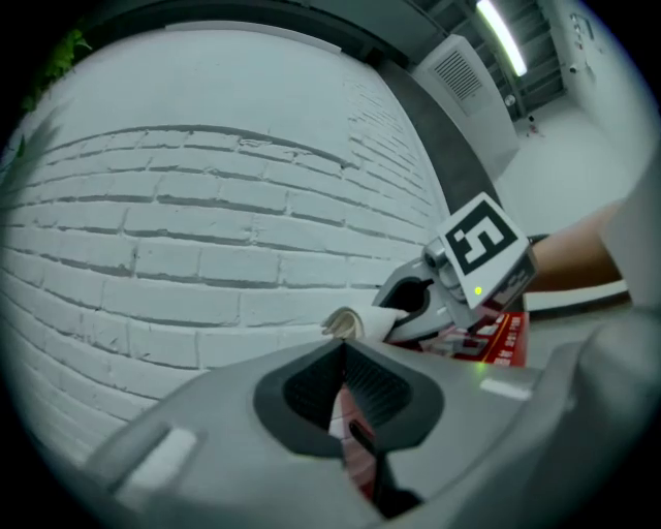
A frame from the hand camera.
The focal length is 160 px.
[INFO] 3D distance between the cloth near (350, 321) and the spot at (451, 259): 11 cm
[INFO] camera-to-cloth near (350, 321) distance: 15 cm
[INFO] the spot at (439, 190) depth (from camera): 56 cm
[INFO] closest between the spot at (300, 213) and the spot at (434, 305): the spot at (434, 305)
